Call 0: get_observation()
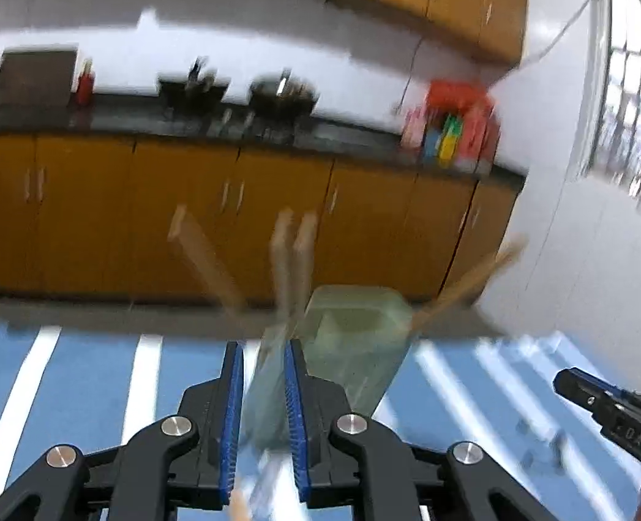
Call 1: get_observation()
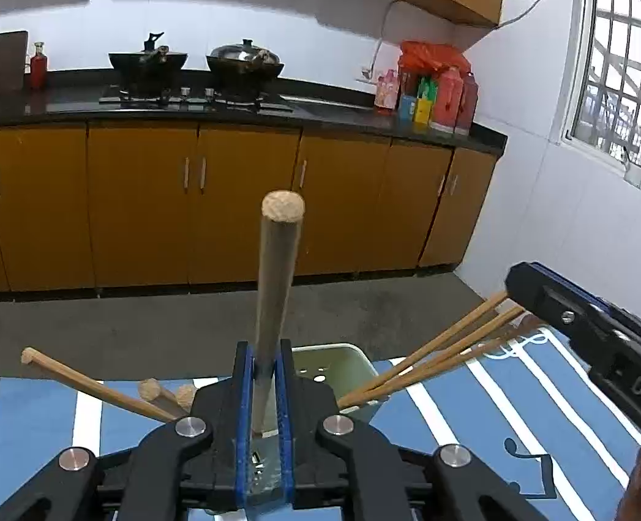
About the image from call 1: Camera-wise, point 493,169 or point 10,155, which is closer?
point 10,155

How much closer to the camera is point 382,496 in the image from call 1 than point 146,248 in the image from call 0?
126.9 centimetres

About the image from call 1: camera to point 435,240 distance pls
194.3 centimetres

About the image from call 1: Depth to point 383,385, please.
24.7 centimetres

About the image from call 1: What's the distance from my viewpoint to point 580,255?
146.2 centimetres

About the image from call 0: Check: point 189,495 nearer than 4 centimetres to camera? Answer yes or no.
no

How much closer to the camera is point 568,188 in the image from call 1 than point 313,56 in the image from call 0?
25.6 centimetres

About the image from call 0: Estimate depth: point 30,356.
32.4 centimetres

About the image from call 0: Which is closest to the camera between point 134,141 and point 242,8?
point 134,141

